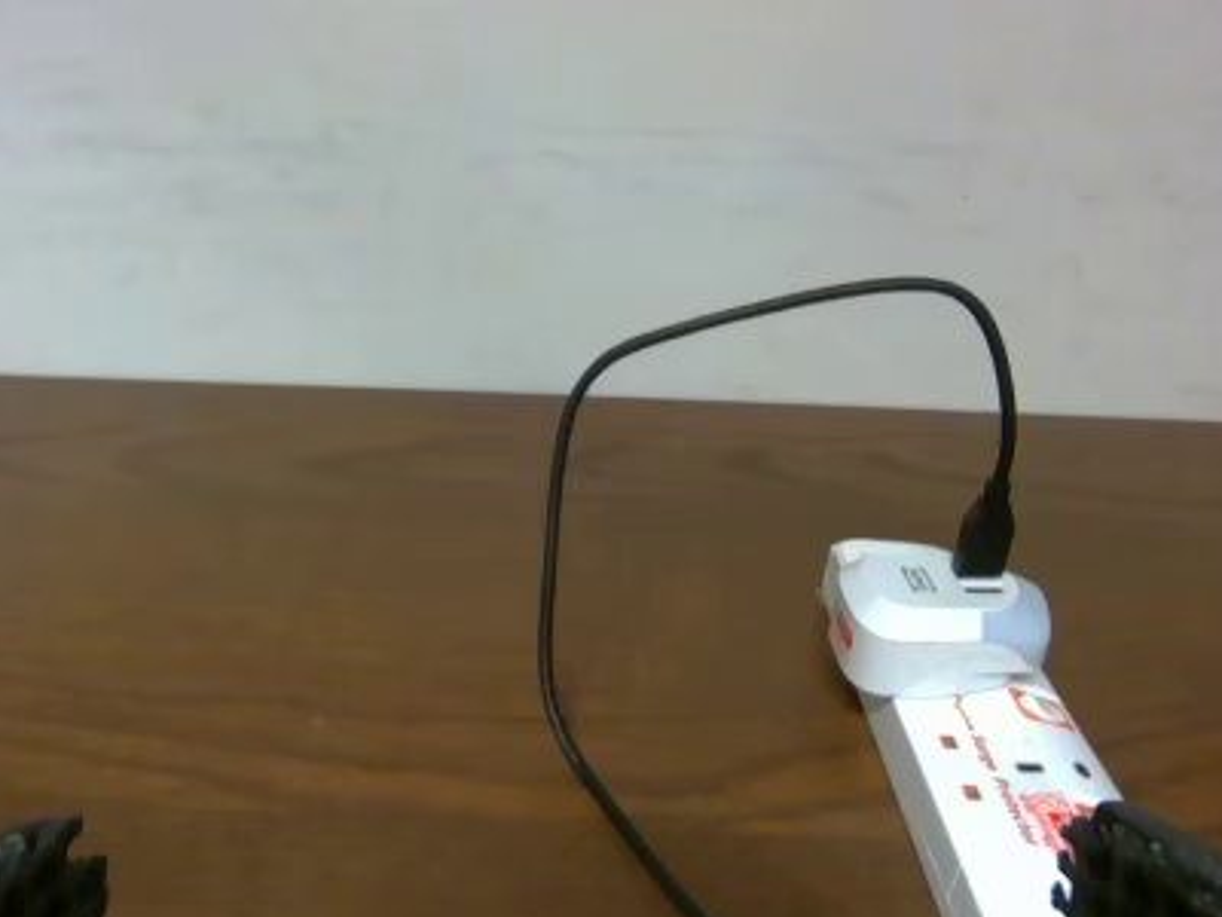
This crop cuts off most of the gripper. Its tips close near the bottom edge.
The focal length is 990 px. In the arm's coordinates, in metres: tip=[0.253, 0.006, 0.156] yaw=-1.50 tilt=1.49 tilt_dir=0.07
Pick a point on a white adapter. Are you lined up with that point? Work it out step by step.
White adapter: at (939, 637)
Where the gripper would land if lowered vertically: below the picture
Gap right in the picture ≈ 0.128 m
Gap up in the picture ≈ 0.205 m
Picture right, in the arm's axes = (cos(yaw), sin(yaw)) = (cos(-1.50), sin(-1.50)) = (0.071, -0.997)
Picture up, in the arm's axes = (-sin(yaw), cos(yaw)) = (0.997, 0.071)
Move = gap right × picture right + gap up × picture up = 0.128 × (0.071, -0.997) + 0.205 × (0.997, 0.071) = (0.213, -0.113) m
New position = tip + move = (0.253, 0.006) + (0.213, -0.113) = (0.466, -0.107) m
Distance to move = √(0.213² + (-0.113)²) = 0.241 m
Lined up (within 0.02 m)? 0.241 ≥ 0.02, so no
